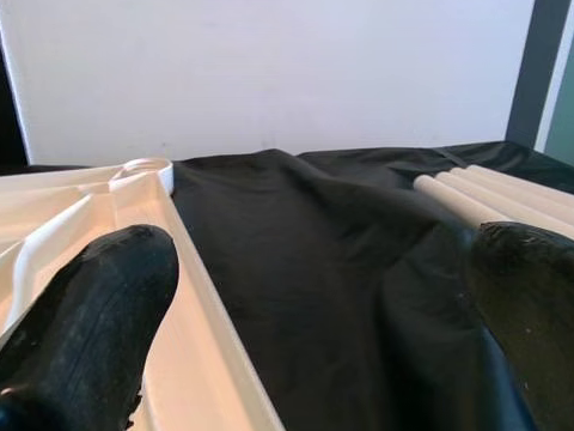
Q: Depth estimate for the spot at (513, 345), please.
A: ~3.4 inches.
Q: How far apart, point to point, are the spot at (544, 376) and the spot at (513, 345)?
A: ~0.4 inches.
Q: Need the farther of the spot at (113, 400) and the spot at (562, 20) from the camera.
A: The spot at (562, 20).
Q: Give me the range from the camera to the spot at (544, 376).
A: ~3.0 inches.
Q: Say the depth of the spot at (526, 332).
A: ~3.2 inches.
